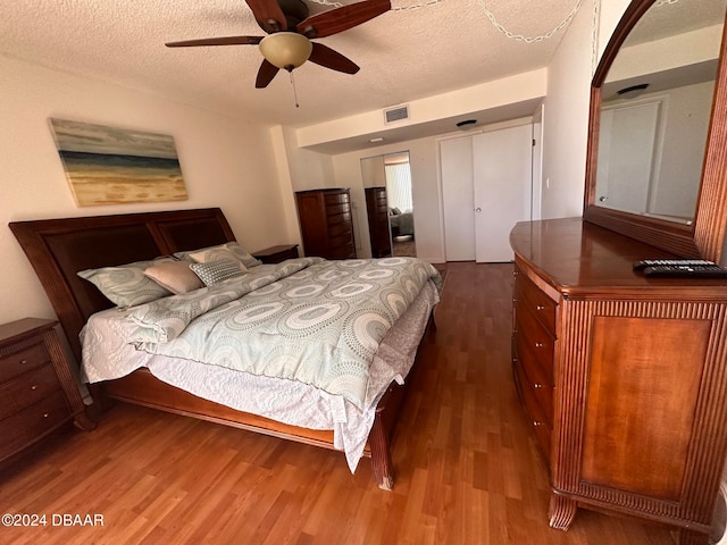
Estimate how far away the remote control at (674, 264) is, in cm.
82.6
